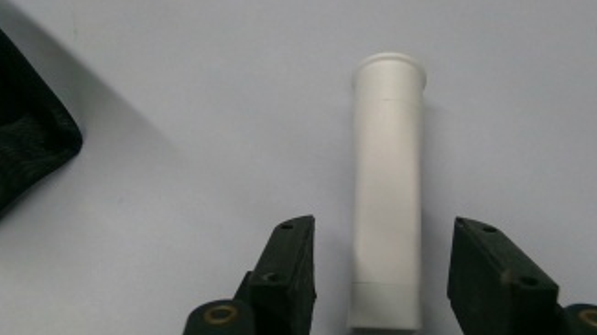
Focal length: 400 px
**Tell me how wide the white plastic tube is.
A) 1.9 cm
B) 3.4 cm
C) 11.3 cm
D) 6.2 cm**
A)

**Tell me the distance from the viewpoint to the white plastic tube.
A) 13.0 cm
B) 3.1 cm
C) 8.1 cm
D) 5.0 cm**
A)

